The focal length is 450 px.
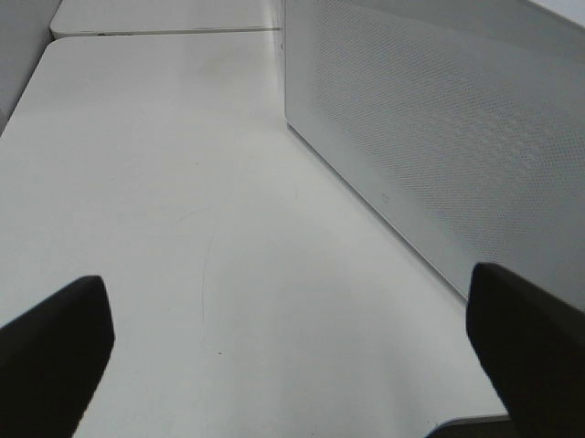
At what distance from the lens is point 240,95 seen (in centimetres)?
58.4

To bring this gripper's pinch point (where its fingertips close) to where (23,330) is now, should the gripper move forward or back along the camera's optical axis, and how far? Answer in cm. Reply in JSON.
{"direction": "back", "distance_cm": 3.1}

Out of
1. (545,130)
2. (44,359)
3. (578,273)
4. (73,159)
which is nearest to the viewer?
(44,359)

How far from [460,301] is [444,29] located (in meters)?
0.234

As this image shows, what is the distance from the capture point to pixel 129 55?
63.9 cm

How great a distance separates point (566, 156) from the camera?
0.255 meters

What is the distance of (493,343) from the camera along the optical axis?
0.363 feet

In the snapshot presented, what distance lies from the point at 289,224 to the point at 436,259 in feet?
0.470

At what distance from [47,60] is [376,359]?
0.579 metres

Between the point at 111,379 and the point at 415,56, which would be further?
the point at 111,379

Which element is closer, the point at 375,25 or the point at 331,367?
the point at 375,25

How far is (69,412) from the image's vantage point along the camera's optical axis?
0.100 metres

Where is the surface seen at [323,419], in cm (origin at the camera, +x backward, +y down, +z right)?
(-34.1, 16.5, 2.4)

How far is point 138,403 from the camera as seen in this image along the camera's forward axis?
34.7 cm

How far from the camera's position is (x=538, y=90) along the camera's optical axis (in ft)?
0.827

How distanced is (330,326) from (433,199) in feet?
0.452

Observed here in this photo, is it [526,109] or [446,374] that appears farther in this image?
[446,374]

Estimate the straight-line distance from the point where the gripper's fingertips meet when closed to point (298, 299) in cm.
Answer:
28.7

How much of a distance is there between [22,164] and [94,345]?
471 mm

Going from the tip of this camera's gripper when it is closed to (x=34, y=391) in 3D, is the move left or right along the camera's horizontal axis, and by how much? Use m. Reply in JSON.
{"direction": "left", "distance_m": 0.050}

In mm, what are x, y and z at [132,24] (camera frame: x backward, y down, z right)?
(-686, -264, -238)

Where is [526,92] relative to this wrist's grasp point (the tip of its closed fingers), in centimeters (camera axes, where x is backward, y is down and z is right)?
(-13.8, -9.2, 13.4)

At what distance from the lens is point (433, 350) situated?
0.374 m

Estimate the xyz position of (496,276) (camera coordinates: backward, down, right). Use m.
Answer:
(-0.108, 0.019, 0.049)

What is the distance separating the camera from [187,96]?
0.582 metres

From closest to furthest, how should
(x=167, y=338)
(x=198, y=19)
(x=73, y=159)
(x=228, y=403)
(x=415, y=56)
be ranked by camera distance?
(x=415, y=56), (x=228, y=403), (x=167, y=338), (x=73, y=159), (x=198, y=19)

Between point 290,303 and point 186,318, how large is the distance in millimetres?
91
